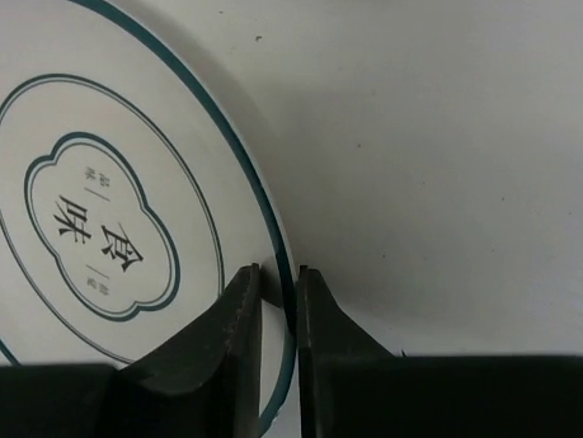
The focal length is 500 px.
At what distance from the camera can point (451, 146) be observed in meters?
0.118

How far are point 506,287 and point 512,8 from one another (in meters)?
0.066

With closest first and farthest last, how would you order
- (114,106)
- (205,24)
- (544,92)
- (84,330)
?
1. (544,92)
2. (205,24)
3. (114,106)
4. (84,330)

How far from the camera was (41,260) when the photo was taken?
208 mm

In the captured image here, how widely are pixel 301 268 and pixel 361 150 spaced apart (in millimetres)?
38

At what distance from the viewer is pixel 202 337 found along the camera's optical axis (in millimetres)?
91

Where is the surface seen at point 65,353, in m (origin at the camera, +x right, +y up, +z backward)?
(-0.102, -0.061, -0.227)

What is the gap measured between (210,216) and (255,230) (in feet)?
0.055

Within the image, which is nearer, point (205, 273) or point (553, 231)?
point (553, 231)

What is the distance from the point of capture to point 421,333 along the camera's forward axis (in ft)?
0.462

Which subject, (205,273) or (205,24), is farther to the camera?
(205,273)

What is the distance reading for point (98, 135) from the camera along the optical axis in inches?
6.53

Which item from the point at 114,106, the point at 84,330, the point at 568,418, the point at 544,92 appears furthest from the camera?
the point at 84,330

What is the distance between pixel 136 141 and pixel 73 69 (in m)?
0.031

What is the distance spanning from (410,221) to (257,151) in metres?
0.048

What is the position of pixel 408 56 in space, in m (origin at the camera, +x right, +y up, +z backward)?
(0.027, 0.038, -0.115)

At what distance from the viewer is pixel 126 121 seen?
15.9cm

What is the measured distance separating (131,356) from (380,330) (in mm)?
110

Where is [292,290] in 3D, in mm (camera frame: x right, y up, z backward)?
(0, -22, -153)

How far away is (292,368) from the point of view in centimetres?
16.5

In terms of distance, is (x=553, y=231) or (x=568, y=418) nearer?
(x=568, y=418)

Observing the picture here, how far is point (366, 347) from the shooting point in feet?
0.276

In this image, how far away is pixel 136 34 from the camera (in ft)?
0.476
